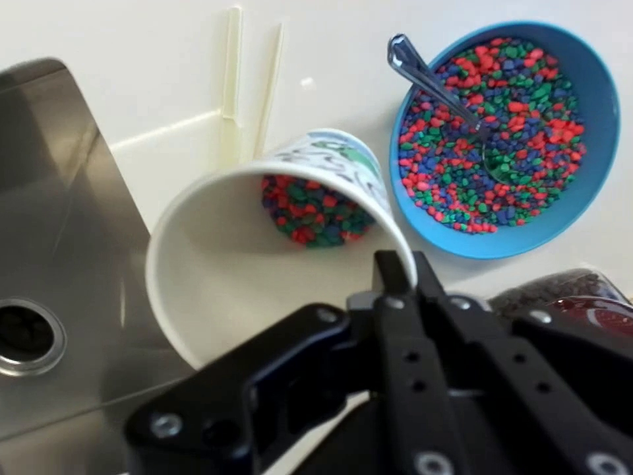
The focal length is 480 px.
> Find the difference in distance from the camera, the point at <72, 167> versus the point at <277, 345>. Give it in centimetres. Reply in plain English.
My estimate is 45.9 centimeters.
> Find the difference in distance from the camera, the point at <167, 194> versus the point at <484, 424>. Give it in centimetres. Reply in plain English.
My estimate is 32.0 centimeters.
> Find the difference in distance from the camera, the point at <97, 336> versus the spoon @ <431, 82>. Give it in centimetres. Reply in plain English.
My estimate is 32.9 centimeters.
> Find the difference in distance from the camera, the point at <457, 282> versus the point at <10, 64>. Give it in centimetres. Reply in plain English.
My estimate is 11.0 centimeters.
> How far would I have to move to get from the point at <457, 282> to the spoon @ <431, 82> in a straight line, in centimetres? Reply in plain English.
Straight line: 21.3 centimeters.
